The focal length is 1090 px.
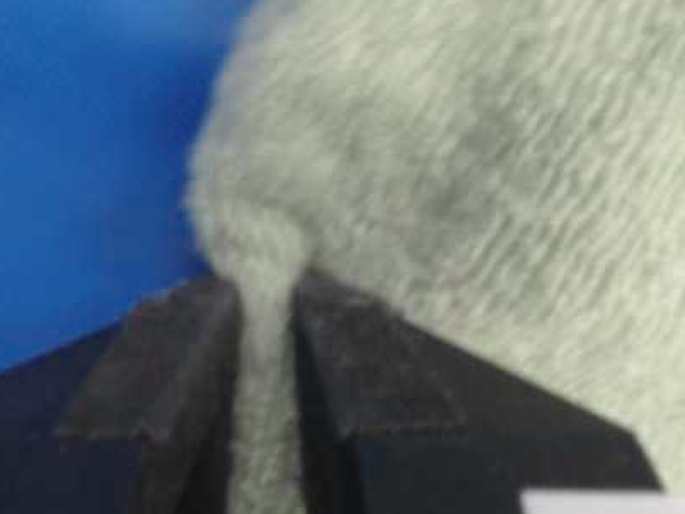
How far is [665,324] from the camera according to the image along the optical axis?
0.13 metres

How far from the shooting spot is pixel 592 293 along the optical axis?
0.13 m

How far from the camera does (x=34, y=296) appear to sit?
0.490ft

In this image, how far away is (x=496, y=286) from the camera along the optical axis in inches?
5.14

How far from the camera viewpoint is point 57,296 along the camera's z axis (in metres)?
0.15

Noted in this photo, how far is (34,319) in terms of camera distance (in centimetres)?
14.9

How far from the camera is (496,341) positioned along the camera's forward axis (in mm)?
132
